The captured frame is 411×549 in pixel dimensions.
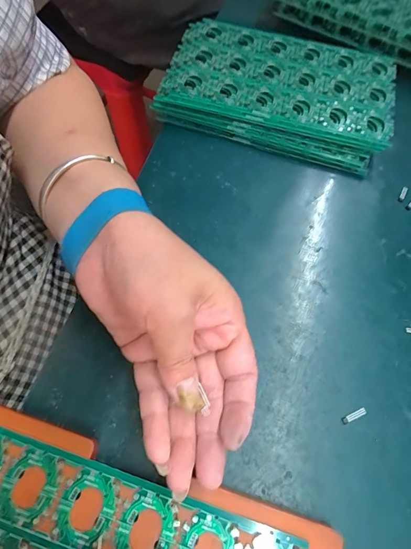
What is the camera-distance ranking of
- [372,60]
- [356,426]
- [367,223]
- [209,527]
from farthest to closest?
[372,60] → [367,223] → [356,426] → [209,527]

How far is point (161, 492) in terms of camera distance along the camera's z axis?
0.602 ft

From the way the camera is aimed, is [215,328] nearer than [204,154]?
Yes

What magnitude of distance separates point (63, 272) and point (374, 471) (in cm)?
28.4

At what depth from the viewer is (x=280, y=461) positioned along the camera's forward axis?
0.679ft

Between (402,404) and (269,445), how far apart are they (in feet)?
0.316

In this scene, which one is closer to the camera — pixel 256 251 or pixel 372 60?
pixel 256 251

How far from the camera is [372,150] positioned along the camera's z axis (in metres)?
0.307

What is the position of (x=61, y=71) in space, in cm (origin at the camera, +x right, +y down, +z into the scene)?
(-11.7, -16.5, 26.9)

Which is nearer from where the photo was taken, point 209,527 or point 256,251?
point 209,527

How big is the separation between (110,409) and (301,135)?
0.275 metres

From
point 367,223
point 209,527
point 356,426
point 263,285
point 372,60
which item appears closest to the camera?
point 209,527

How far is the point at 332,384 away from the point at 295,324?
1.86 inches

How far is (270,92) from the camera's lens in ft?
1.019

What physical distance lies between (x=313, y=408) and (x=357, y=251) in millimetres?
131

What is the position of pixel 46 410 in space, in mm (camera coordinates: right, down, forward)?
(-102, 88, 213)

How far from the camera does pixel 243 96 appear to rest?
1.007ft

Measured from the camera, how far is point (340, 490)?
201 mm

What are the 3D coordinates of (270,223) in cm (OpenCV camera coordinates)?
(5.5, -4.4, 28.4)

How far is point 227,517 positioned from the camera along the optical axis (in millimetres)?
179

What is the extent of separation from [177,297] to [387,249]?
205 mm

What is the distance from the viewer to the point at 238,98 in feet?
0.999

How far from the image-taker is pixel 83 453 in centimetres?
19.0
